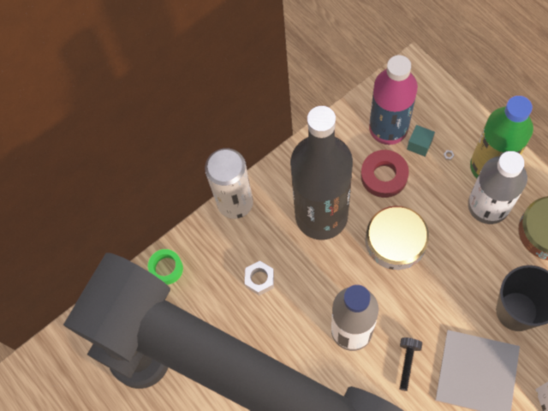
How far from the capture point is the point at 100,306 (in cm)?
61.4

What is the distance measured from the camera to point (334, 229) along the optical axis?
1109 millimetres

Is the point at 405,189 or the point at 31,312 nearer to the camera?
the point at 405,189

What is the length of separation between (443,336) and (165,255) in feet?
1.30

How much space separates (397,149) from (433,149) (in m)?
0.05

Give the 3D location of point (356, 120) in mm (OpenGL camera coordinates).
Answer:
(124, 127, -1203)

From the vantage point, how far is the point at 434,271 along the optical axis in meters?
1.11

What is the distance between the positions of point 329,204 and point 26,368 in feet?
1.56

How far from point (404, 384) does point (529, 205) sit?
30.2cm

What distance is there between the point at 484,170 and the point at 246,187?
0.31 m

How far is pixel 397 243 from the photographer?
109.3 centimetres

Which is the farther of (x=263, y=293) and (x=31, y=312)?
(x=31, y=312)

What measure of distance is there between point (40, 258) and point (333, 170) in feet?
3.23

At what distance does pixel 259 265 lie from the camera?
43.63 inches

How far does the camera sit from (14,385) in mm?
1087

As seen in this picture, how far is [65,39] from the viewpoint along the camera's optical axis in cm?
124.5

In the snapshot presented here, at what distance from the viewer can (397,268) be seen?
1.10 meters

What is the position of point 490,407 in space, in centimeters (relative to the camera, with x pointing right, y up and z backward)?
(27.7, -25.8, -103.6)

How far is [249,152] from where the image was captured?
2065mm

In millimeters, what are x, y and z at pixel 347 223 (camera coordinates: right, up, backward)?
(104, -25, -1145)
